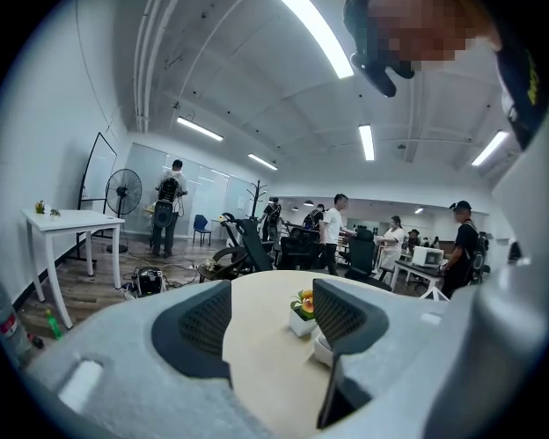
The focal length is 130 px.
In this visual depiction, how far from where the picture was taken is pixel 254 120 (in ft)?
10.706

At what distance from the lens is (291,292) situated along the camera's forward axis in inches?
21.29

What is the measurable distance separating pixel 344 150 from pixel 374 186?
5.001 feet

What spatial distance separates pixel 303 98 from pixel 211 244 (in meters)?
4.490

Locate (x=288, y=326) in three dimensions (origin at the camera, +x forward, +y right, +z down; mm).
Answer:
(332, 40, 320)

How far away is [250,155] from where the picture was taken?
3.779m

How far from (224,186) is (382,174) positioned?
17.260 ft

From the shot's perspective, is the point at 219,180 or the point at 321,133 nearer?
the point at 321,133

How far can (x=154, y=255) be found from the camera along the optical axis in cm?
194.6

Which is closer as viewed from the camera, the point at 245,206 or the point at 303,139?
the point at 303,139

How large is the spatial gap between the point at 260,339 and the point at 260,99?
12.673 feet

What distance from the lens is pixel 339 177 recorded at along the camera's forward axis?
4.181 meters

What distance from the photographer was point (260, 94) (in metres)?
2.321

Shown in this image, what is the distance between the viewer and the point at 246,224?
3.891 ft

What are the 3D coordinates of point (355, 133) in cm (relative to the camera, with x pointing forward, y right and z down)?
(286.4, 216.9, -232.0)

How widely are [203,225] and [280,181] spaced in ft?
12.217

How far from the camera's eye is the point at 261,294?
48.5cm

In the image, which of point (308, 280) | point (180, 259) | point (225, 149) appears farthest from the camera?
point (225, 149)

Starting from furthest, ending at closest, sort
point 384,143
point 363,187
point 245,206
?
point 245,206, point 363,187, point 384,143

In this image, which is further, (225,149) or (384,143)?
(225,149)

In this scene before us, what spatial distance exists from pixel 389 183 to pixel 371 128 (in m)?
1.730

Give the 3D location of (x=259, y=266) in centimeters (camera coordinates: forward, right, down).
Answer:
(102.4, -12.3, 37.3)

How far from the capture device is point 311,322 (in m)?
0.294
